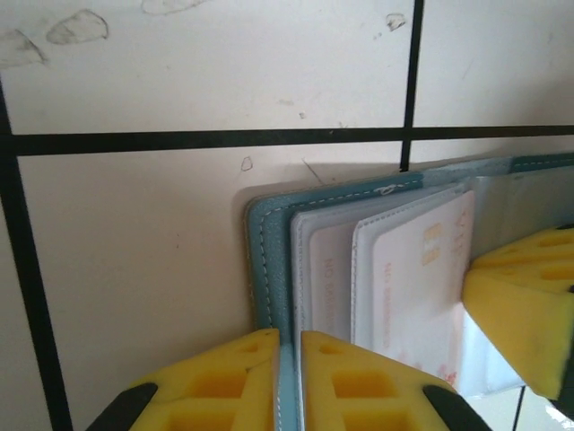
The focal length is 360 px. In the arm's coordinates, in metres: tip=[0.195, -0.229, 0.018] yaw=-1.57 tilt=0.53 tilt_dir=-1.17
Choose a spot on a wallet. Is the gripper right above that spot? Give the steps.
Wallet: pixel (523, 193)
Where the gripper would land: (285, 341)
Error right in the picture ≈ 0.095 m
Error up in the picture ≈ 0.033 m
Picture right, in the arm's axes = (cos(yaw), sin(yaw)) = (cos(-1.57), sin(-1.57)) = (0.001, -1.000)
Picture up, in the arm's axes = (-sin(yaw), cos(yaw)) = (1.000, 0.001)
Move = error right · picture right + error up · picture up = 0.095 · (0.001, -1.000) + 0.033 · (1.000, 0.001) = (0.033, -0.095) m
New position = tip + move = (0.195, -0.229) + (0.033, -0.095) = (0.228, -0.324) m
Length of the move = √(0.033² + (-0.095)²) = 0.101 m
Lined up (within 0.02 m)? 0.101 ≥ 0.02, so no
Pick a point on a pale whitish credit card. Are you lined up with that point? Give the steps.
Pale whitish credit card: pixel (421, 256)
Where the gripper would land: (285, 341)
Error right in the picture ≈ 0.041 m
Error up in the picture ≈ 0.019 m
Picture right, in the arm's axes = (cos(yaw), sin(yaw)) = (cos(-1.57), sin(-1.57)) = (0.001, -1.000)
Picture up, in the arm's axes = (-sin(yaw), cos(yaw)) = (1.000, 0.001)
Move = error right · picture right + error up · picture up = 0.041 · (0.001, -1.000) + 0.019 · (1.000, 0.001) = (0.019, -0.041) m
New position = tip + move = (0.195, -0.229) + (0.019, -0.041) = (0.214, -0.270) m
Length of the move = √(0.019² + (-0.041)²) = 0.045 m
Lined up (within 0.02 m)? 0.045 ≥ 0.02, so no
